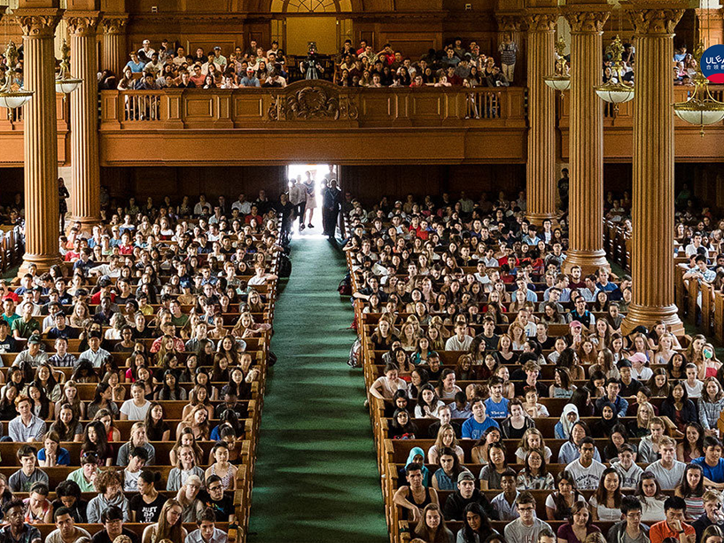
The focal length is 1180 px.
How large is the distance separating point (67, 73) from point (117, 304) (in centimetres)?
753

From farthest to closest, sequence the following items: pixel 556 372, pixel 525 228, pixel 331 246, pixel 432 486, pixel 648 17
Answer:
pixel 331 246 > pixel 525 228 > pixel 648 17 > pixel 556 372 > pixel 432 486

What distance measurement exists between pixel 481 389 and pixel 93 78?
16.3 metres

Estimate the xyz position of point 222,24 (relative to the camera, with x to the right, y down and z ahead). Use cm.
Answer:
(-358, -637, 3042)

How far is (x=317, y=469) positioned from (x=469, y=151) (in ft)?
48.1

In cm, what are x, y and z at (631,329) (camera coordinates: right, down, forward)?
(373, 80, 1639)

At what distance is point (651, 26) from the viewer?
51.1ft

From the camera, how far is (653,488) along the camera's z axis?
9.58 meters

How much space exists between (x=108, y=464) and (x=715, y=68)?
820 centimetres

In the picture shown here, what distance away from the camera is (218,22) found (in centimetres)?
3038

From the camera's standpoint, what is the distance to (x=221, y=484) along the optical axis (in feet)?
31.9

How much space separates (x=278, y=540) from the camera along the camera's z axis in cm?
1135

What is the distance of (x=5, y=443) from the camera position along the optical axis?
10.9 m

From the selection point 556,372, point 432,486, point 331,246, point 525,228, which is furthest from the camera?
point 331,246

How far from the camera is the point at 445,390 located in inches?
490

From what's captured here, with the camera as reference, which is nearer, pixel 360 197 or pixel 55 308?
pixel 55 308

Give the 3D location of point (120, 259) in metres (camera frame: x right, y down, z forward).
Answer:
(-3.99, -0.19, 19.48)

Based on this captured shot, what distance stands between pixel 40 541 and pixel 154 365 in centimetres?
526

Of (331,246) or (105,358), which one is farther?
(331,246)

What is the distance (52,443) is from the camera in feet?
34.5

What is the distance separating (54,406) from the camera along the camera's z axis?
1203 cm

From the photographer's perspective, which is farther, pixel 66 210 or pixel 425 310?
pixel 66 210

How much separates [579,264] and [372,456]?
7911mm
